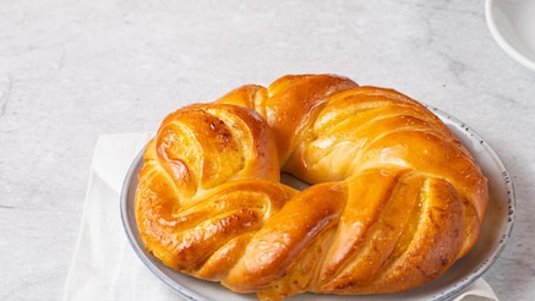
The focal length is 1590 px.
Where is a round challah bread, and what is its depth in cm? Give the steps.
Pixel: (326, 224)
Opposite edges: (137, 187), (485, 195)
Span in the image = sqrt((485 - 137)^2 + (195 - 187)^2) = 348 px
Real span ≈ 17.3 cm
Depth = focal length * real span / span in the image = 1590 * 17.3 / 348 = 79.0 cm
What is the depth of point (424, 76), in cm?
98.8
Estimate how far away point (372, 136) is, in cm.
82.3
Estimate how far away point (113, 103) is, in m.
0.973
